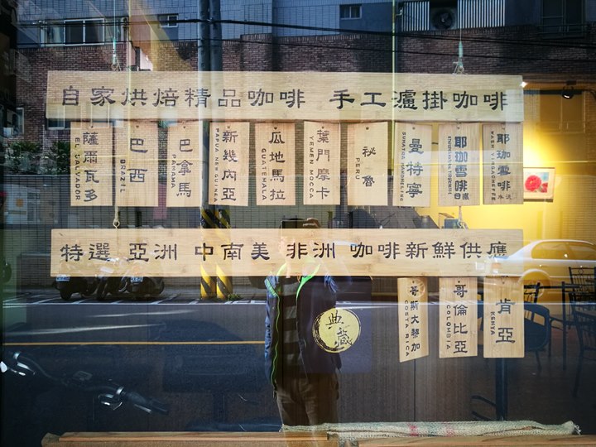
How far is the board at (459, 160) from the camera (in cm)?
125.9
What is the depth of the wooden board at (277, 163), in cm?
124.9
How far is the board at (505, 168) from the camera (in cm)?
126.1
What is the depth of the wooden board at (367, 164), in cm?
125.4
